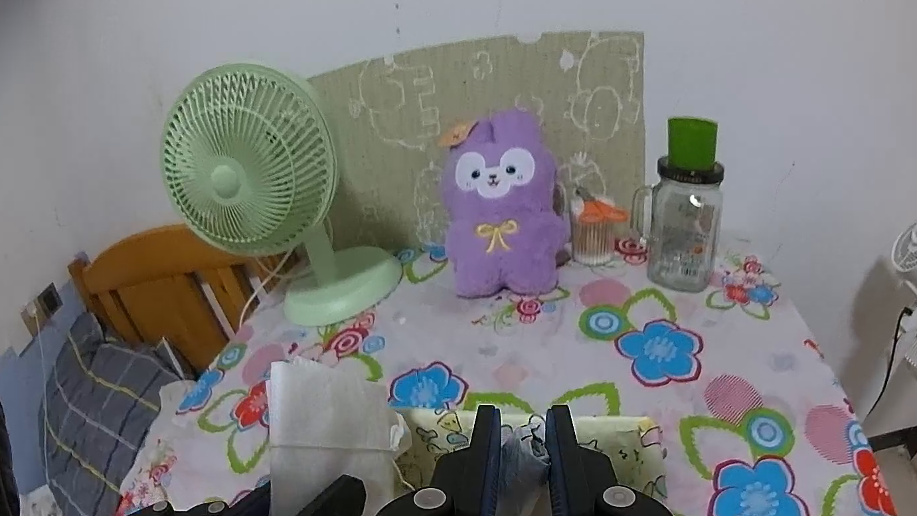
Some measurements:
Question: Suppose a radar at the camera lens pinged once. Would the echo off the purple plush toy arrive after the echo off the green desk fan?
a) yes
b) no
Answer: a) yes

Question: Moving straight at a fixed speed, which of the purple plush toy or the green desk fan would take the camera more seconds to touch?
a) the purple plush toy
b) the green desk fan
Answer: a) the purple plush toy

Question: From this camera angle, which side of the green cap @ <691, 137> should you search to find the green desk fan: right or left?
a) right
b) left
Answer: b) left

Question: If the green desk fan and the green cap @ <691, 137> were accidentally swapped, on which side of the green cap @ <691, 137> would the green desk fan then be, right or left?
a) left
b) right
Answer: b) right

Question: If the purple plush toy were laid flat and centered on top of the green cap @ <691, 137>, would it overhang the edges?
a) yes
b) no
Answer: a) yes

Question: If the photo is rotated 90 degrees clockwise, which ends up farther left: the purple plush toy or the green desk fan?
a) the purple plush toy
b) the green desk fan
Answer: a) the purple plush toy

